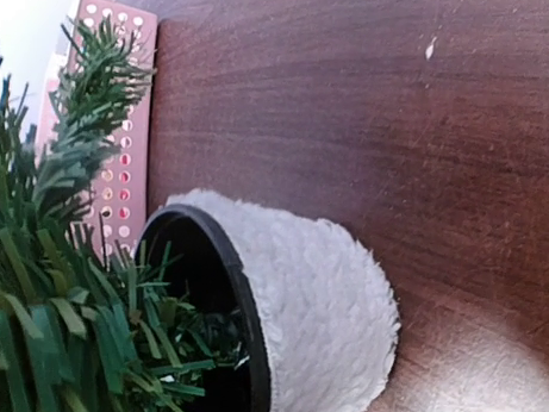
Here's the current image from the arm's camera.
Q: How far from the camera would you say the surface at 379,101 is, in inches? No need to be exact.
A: The distance between the lens and the surface at 379,101 is 6 inches.
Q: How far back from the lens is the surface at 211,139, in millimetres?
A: The surface at 211,139 appears at a camera distance of 252 millimetres.
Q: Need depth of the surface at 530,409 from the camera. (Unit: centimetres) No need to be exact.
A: The z-distance from the camera to the surface at 530,409 is 9 centimetres.
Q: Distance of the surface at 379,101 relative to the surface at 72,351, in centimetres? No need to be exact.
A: In the real scene, the surface at 72,351 and the surface at 379,101 are separated by 13 centimetres, point to point.
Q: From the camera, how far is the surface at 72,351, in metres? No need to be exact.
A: The surface at 72,351 sits 0.08 metres from the camera.
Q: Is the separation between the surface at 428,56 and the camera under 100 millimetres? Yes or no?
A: no
